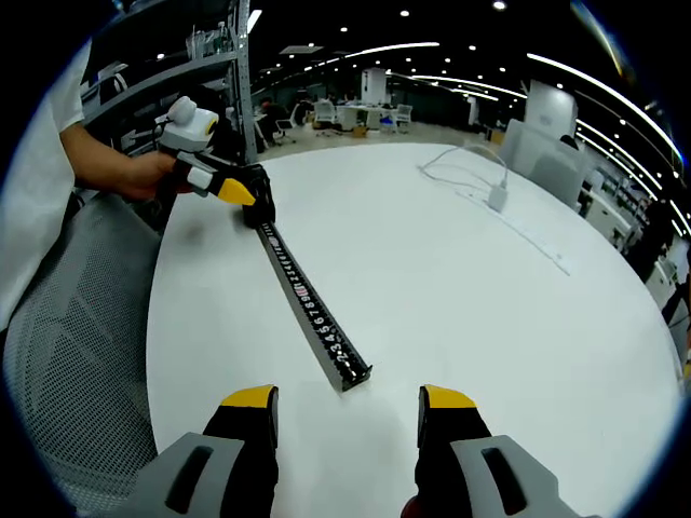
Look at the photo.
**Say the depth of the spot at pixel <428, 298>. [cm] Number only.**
21.9

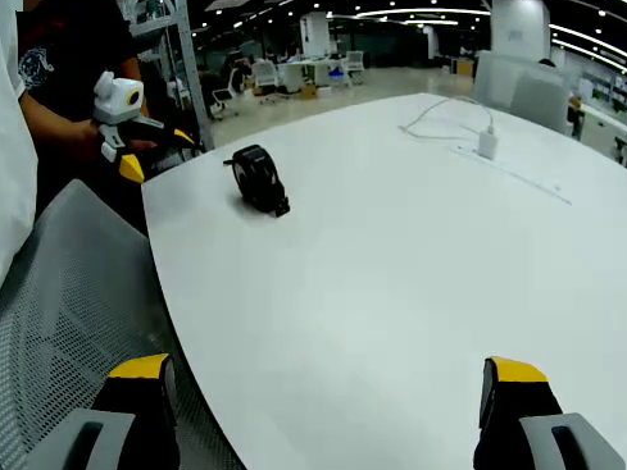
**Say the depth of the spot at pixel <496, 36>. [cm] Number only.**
279.3

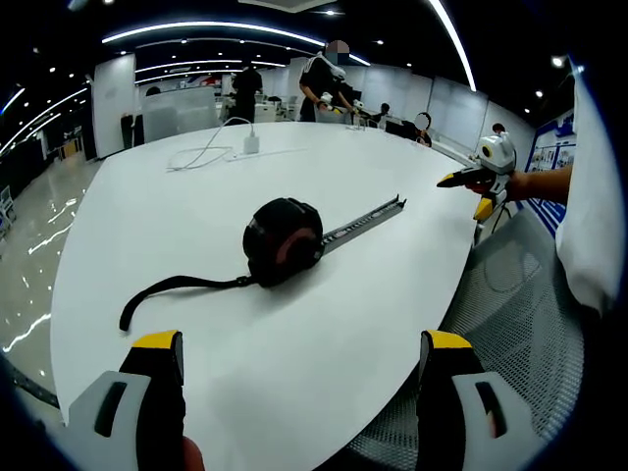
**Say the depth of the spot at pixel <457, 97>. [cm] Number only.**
356.6

